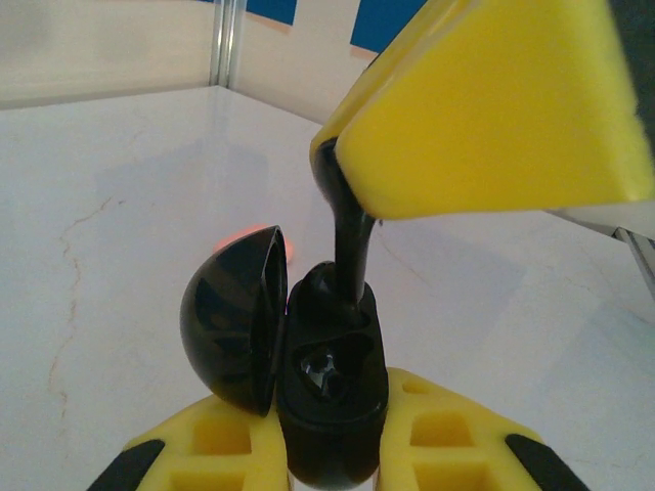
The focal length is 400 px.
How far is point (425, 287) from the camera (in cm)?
34.3
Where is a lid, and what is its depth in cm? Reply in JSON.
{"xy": [230, 322], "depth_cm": 6.4}
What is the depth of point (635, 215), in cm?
58.9
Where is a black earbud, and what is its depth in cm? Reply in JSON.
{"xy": [350, 240], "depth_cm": 7.4}
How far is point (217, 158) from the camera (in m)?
0.464
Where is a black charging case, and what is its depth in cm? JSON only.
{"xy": [330, 400], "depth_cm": 6.8}
